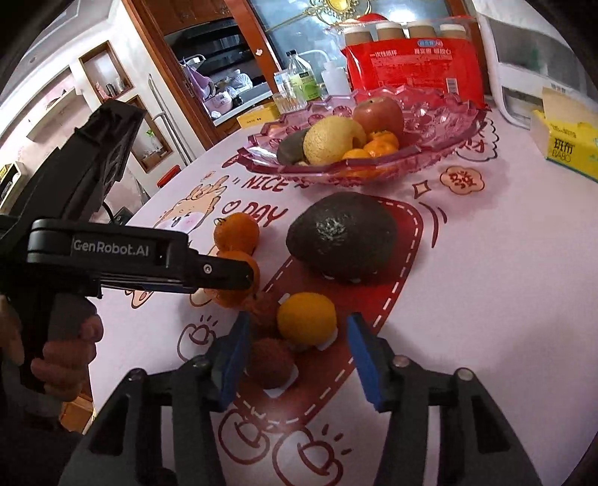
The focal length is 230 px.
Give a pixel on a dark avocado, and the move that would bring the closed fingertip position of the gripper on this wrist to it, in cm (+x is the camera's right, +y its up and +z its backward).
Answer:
(342, 236), offset (2.2, 4.8, 0.6)

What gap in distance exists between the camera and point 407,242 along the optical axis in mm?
159

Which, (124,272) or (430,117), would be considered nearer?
(124,272)

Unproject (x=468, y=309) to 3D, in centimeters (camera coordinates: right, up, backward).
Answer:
(10.3, -3.2, -11.0)

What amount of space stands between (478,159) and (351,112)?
0.656 feet

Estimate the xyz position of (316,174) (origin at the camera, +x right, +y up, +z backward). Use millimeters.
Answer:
(10, 54, -141)

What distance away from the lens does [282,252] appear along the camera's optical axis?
0.20 m

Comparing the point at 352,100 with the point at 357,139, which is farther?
the point at 352,100

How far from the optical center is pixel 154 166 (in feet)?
4.58

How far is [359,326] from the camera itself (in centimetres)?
10.7

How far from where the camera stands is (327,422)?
0.10 metres

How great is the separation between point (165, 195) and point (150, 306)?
1.334 feet

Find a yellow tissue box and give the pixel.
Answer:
[568,142]

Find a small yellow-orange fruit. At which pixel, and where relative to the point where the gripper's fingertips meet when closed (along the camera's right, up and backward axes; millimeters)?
[307, 318], offset (3, 4, 9)

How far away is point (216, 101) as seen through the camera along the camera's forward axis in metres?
1.24

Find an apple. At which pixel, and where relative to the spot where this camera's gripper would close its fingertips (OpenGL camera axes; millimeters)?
(379, 114), offset (94, 206, -91)

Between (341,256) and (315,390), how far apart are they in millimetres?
80

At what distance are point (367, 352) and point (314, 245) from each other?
0.231 feet

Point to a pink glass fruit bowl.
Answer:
(441,123)

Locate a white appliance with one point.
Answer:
(531, 60)

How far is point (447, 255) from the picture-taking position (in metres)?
0.14

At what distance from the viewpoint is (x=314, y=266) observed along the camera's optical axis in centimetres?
14.8

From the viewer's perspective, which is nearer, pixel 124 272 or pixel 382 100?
pixel 124 272
